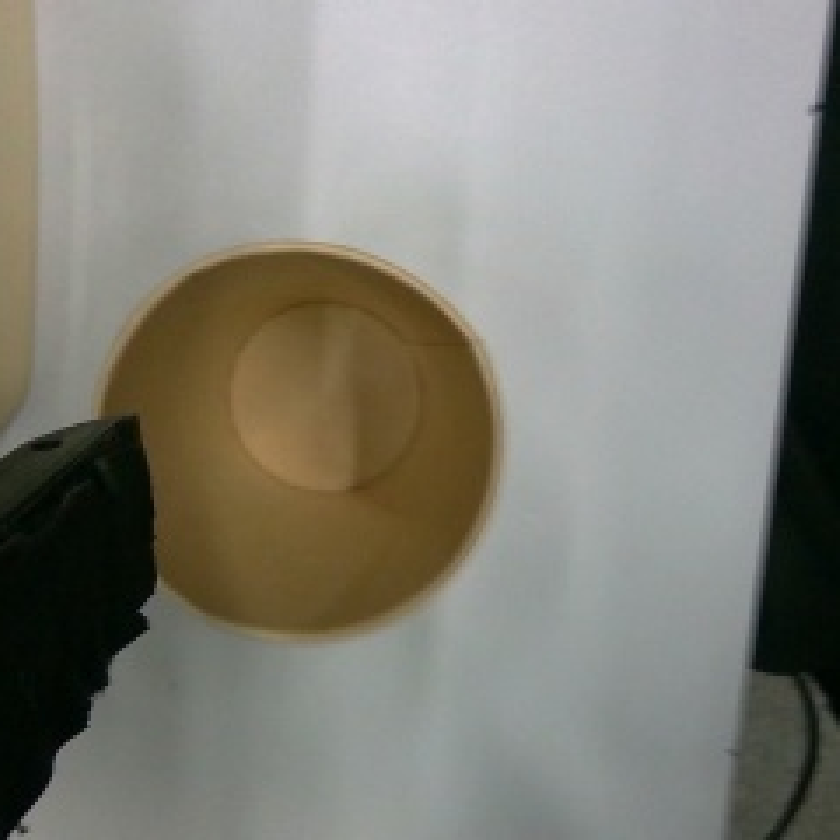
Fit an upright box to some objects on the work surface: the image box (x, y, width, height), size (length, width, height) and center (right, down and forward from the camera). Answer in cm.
1. beige paper cup: [98, 242, 402, 395]; [7.2, 7.0, 7.7]; [-2.3, -0.1, 17.8] cm

